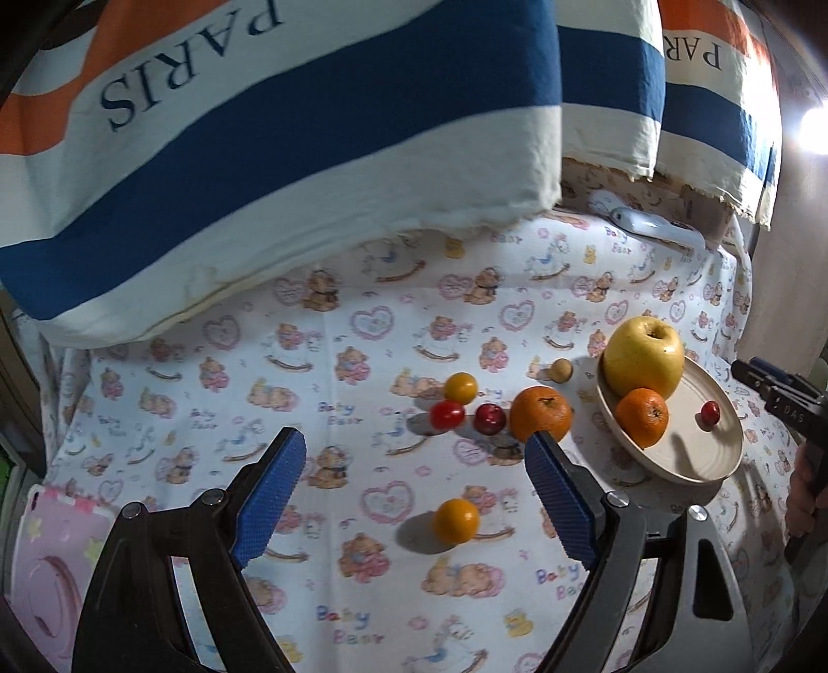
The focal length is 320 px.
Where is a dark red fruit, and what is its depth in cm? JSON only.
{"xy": [490, 418], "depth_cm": 23.2}
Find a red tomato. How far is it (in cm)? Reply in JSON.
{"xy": [446, 413], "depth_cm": 23.8}
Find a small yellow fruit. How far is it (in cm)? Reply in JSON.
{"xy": [461, 387], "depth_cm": 25.2}
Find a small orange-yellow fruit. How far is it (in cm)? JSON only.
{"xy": [456, 521], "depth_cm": 16.2}
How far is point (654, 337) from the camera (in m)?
0.233
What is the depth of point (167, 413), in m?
0.239
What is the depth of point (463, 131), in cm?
10.8
